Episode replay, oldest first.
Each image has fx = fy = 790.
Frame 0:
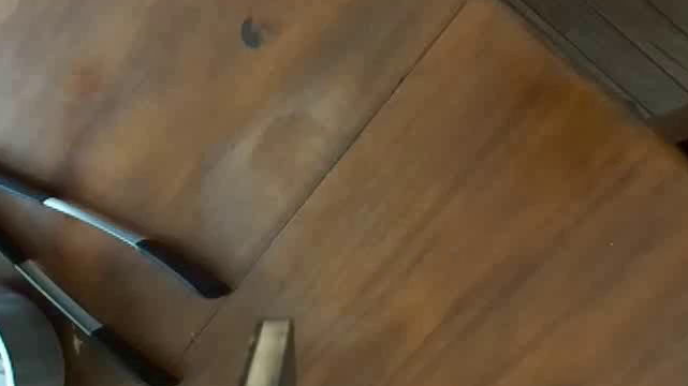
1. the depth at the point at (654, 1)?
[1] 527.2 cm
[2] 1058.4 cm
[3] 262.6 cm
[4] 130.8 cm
4
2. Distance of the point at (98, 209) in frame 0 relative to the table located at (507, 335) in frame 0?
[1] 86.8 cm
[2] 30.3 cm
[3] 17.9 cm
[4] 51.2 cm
2
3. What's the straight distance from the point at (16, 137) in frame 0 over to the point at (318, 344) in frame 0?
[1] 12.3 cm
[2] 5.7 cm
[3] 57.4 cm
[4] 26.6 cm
4
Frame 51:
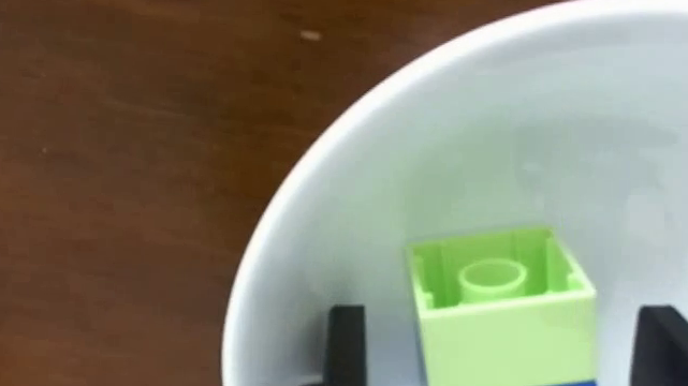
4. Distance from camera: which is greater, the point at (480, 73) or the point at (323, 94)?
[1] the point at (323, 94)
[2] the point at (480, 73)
1
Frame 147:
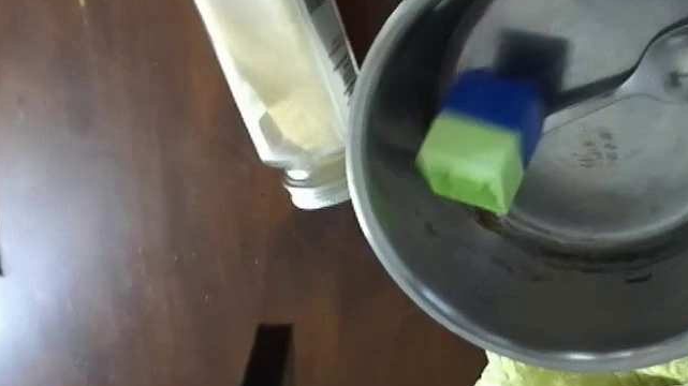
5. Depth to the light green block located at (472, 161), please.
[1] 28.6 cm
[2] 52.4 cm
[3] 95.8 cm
1
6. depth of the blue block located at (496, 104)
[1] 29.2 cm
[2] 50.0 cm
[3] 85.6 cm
1
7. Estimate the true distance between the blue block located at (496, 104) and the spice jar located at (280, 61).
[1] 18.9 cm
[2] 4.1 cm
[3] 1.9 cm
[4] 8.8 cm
4
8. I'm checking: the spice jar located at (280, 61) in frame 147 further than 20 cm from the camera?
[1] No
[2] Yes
2
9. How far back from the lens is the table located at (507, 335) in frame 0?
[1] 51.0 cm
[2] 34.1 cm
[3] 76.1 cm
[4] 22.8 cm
1
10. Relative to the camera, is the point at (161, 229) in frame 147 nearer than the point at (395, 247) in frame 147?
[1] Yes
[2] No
2
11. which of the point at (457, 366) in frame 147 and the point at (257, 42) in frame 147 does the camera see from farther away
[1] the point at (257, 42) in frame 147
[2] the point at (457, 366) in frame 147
2
